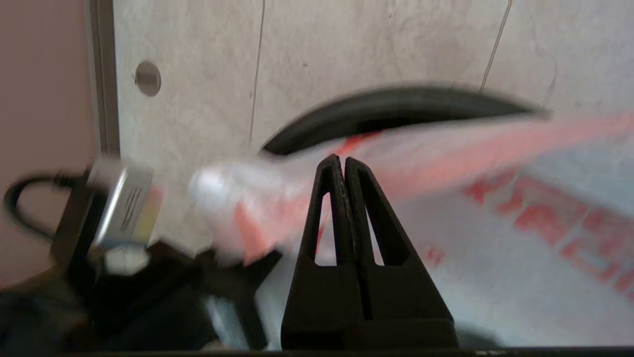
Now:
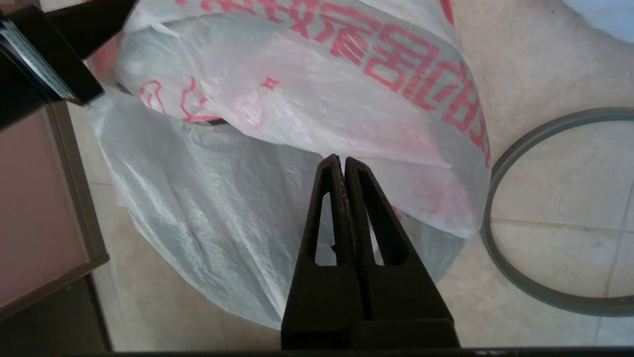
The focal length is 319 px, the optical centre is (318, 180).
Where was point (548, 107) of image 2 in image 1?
out of view
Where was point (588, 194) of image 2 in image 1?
out of view
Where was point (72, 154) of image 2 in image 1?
[111, 133]
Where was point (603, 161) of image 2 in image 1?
out of view
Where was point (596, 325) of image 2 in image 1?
out of view
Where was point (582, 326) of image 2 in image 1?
out of view
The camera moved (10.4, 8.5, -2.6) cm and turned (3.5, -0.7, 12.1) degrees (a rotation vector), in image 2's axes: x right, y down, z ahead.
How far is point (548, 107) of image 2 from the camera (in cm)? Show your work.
Same point in image 1: out of view, so can't triangulate
Depth ~ 36.1 cm
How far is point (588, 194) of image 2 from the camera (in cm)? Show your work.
Same point in image 1: out of view, so can't triangulate
Depth ~ 37.3 cm
